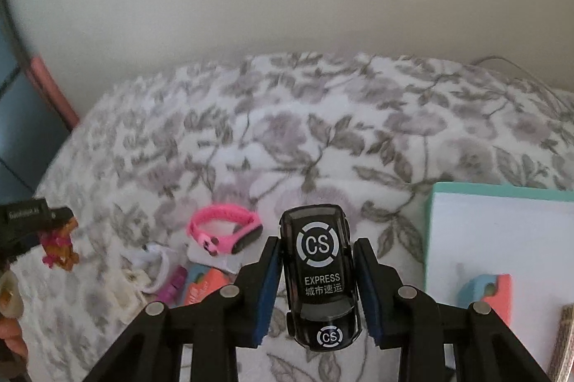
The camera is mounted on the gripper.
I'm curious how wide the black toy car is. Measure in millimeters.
Something like 29 mm.

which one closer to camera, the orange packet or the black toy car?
The black toy car, it seems.

